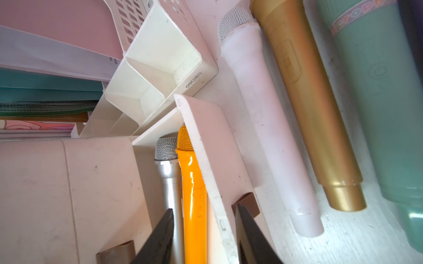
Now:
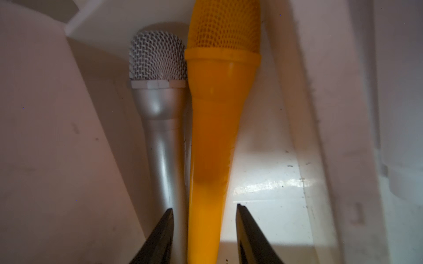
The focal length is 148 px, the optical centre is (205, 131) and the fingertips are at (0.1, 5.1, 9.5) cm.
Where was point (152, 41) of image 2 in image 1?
[163, 142]
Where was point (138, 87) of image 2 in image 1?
[157, 163]
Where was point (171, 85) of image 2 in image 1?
[171, 162]
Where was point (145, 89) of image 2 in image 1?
[160, 165]
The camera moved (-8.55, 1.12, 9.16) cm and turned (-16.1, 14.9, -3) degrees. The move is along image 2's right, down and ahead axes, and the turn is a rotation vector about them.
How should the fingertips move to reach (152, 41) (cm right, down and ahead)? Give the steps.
Match in image 1: (163, 142)
Lens distortion: small, but non-square pixels can throw off triangulation
Depth: about 10.6 cm
Right of the camera: about -3.8 cm
Down from the camera: about -6.0 cm
Offset = (right, down, depth) - fingertips = (-3.8, -6.0, 10.6) - (0.1, 5.1, 9.5) = (-3.9, -11.1, 1.1) cm
Is that point where the fingertips would close? no
